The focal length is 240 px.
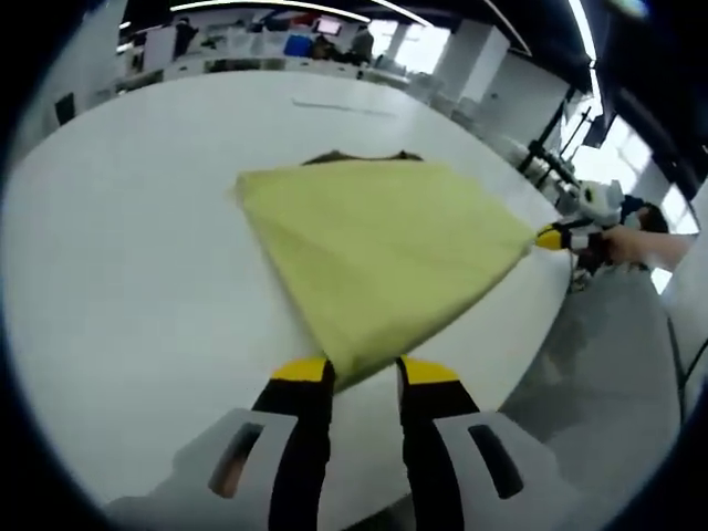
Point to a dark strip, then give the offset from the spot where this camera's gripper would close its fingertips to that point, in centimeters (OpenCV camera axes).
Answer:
(406, 156), offset (7.0, -21.1, 21.3)

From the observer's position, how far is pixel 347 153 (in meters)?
0.30

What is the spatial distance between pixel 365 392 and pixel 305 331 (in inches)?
2.01

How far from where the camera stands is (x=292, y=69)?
63.08 inches

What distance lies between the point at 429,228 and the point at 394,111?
55.1cm

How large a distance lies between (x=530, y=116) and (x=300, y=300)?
17.258 feet

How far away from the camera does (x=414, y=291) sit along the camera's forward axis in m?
0.17

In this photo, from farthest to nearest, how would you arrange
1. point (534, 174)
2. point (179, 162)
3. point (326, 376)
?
point (534, 174) → point (179, 162) → point (326, 376)

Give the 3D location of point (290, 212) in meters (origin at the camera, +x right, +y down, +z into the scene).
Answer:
(-0.060, -0.039, 0.185)

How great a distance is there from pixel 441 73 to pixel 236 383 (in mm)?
5016

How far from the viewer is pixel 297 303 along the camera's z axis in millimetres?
136

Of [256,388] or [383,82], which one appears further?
[383,82]

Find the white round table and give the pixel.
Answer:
(133, 243)

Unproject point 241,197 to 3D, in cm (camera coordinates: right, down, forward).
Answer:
(-11.0, -5.6, 18.7)

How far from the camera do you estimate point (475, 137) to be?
30.94 inches

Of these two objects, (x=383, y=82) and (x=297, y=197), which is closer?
(x=297, y=197)

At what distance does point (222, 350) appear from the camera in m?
0.11

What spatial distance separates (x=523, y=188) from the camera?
0.55 metres

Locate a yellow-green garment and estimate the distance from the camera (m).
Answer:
[382, 249], 0.188 m

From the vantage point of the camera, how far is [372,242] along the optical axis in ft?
0.63
